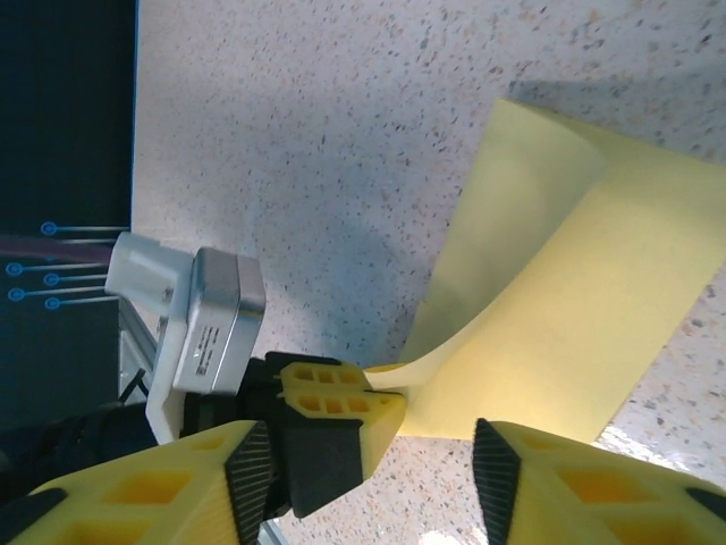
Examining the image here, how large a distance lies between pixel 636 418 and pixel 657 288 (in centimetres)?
4.5

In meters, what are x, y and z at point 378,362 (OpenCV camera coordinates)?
(0.008, 0.048, 0.248)

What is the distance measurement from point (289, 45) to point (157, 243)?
189 mm

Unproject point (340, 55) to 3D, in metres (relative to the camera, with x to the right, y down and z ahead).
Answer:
(-0.014, -0.126, 0.252)

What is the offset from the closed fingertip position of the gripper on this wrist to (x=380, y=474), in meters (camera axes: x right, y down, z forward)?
(0.008, 0.078, 0.161)

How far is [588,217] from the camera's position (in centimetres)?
15.9

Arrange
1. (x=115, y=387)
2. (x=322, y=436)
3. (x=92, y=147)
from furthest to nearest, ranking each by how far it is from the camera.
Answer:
(x=115, y=387), (x=92, y=147), (x=322, y=436)

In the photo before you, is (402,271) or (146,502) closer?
(146,502)

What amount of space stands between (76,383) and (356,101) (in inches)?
26.10

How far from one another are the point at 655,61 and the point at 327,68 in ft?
0.58

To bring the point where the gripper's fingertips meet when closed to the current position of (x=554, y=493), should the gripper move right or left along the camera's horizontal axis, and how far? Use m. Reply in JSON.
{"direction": "right", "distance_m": 0.025}

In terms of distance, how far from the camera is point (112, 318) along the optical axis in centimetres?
66.7

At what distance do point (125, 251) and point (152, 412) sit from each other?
0.195ft

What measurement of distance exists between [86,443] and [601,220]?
0.22 metres

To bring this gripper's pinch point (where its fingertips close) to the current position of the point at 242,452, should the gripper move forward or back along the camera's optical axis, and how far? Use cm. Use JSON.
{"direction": "back", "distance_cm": 1.7}

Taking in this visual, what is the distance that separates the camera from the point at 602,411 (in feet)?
0.53

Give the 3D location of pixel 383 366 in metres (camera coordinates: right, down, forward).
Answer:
(0.010, 0.046, 0.231)

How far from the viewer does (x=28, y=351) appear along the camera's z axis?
61.4cm

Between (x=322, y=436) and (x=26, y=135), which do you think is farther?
(x=26, y=135)

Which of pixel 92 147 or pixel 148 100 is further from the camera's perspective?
pixel 92 147

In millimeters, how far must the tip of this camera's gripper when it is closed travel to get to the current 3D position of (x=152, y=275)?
106

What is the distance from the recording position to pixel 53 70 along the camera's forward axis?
513 mm

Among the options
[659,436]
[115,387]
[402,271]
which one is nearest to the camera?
[659,436]

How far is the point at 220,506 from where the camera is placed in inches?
2.59

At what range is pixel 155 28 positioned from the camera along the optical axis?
47.0cm

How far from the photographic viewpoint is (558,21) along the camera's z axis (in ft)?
0.53

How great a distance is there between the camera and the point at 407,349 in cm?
23.1
